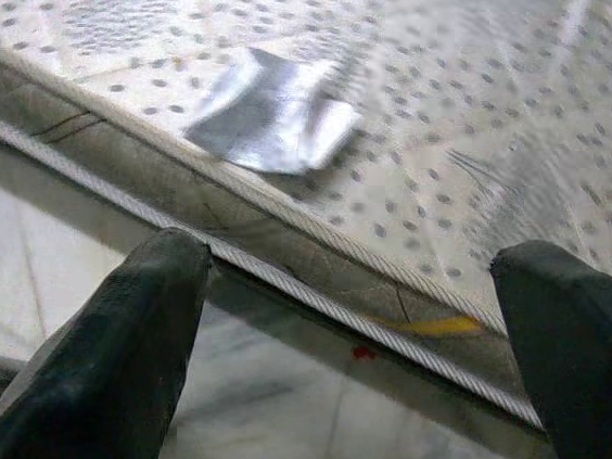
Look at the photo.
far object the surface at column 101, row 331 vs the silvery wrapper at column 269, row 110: silvery wrapper at column 269, row 110
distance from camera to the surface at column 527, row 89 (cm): 32.6
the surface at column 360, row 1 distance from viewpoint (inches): 13.1
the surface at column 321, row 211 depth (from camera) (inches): 11.6
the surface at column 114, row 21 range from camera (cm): 31.8
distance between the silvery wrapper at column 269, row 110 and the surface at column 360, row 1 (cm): 11.5
